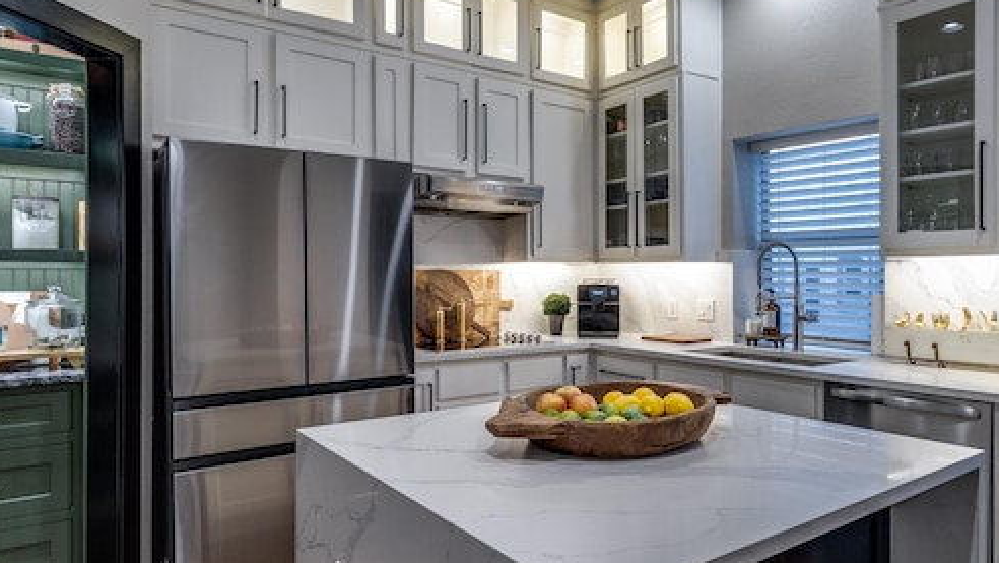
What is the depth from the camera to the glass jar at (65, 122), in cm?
264.8
